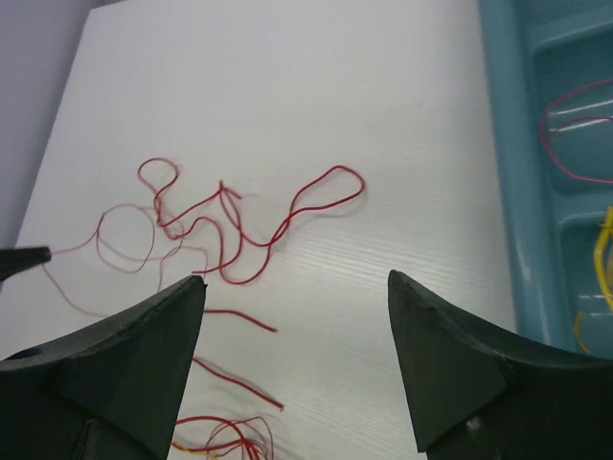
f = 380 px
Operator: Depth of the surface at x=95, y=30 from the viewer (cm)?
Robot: 66.2 cm
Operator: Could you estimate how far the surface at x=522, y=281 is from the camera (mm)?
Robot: 192 mm
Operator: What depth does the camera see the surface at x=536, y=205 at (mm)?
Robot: 196 mm
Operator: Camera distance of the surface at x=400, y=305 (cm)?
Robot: 12.8 cm
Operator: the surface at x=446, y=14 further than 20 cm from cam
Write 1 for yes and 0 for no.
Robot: 1
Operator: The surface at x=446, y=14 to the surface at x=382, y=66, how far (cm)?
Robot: 7.0 cm
